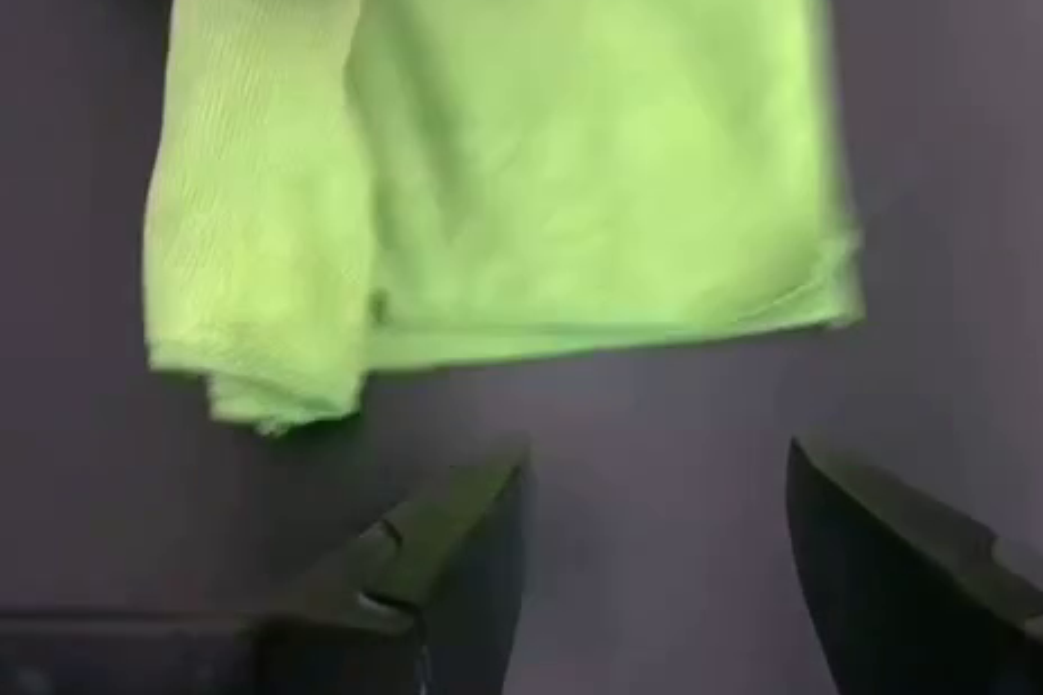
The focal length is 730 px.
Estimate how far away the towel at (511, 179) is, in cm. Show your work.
True size ≈ 20.8 cm
Opposite edges: (151, 179), (844, 179)
Size in pixels = 844 - 151 = 693 px
Depth = focal length * true size / size in pixels = 730 * 20.8 / 693 = 21.9 cm
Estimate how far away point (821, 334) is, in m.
0.239
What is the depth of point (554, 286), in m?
0.215
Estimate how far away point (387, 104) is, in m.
0.211
